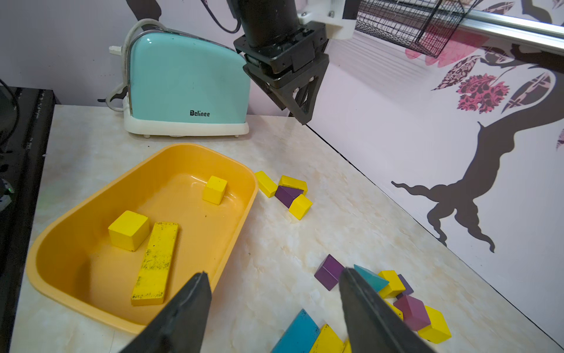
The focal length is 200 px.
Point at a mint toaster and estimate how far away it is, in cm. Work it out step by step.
Pixel: (186, 82)
Edge pixels: (128, 82), (249, 84)
Size in pixels = √((249 - 128)² + (84 - 82)²) = 121 px
True size ≈ 24.1 cm
Distance = focal length · true size / size in pixels = 200 · 24.1 / 121 = 39.8 cm
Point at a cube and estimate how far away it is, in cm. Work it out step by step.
Pixel: (215, 189)
Edge pixels: (210, 202), (218, 178)
Size in pixels = √((218 - 210)² + (202 - 178)²) = 25 px
True size ≈ 4.1 cm
Distance = focal length · true size / size in pixels = 200 · 4.1 / 25 = 32.8 cm
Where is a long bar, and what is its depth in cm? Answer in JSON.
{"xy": [156, 262], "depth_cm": 23.1}
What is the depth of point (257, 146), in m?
0.547
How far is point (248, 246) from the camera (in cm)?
31.0
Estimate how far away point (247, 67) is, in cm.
24.5
